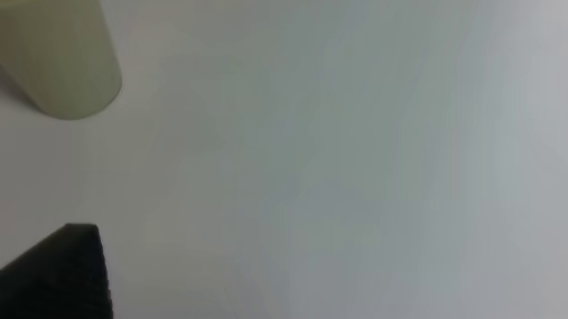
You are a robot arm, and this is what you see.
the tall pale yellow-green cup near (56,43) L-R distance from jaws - left 153 mm
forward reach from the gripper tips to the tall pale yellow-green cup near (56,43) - 229 mm
